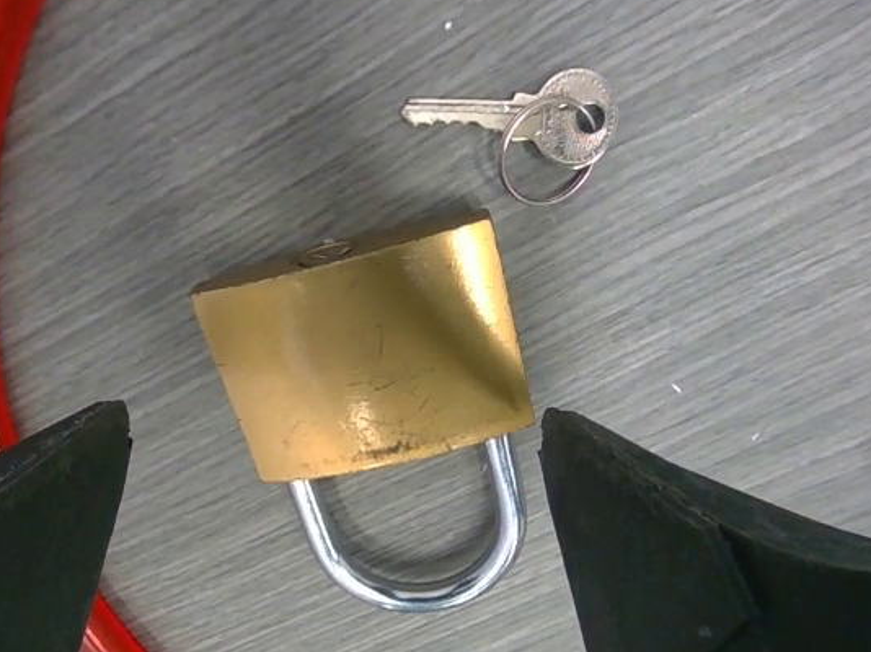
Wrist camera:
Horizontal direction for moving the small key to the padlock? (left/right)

Left.

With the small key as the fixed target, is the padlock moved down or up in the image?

Up.

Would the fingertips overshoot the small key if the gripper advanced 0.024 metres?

No.

